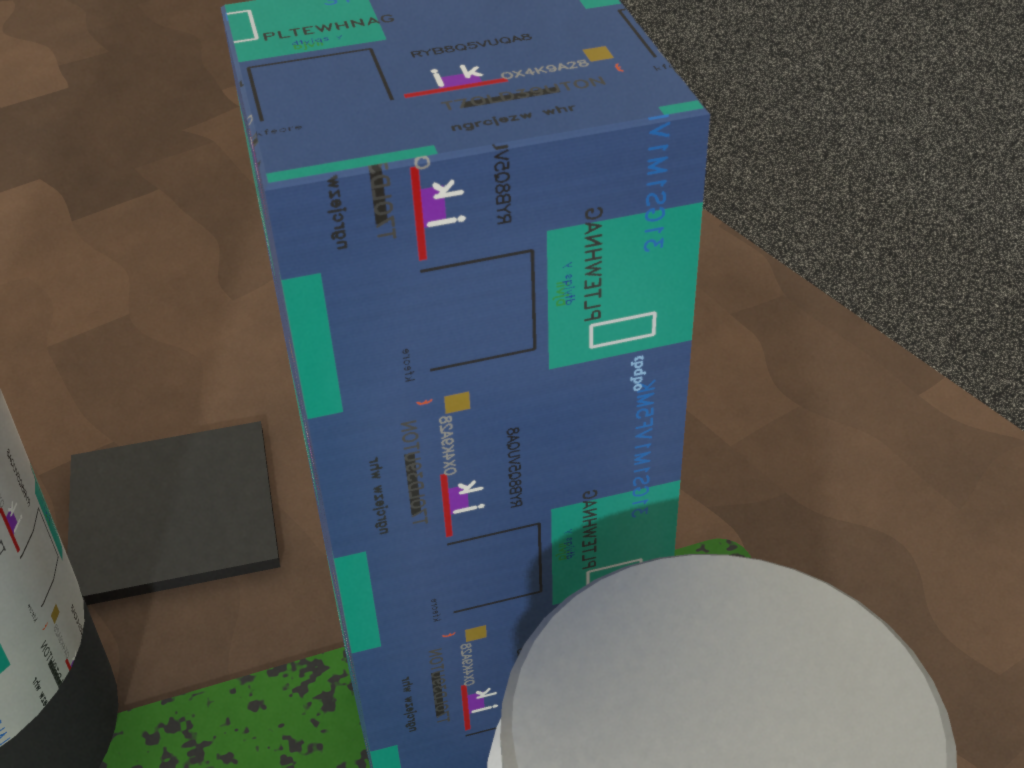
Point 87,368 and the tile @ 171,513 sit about 96mm from each other.
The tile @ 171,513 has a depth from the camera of 429mm.
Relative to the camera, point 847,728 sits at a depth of 208mm.
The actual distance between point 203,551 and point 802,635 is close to 247mm.
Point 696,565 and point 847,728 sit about 41mm from each other.
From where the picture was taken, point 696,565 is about 234mm away.
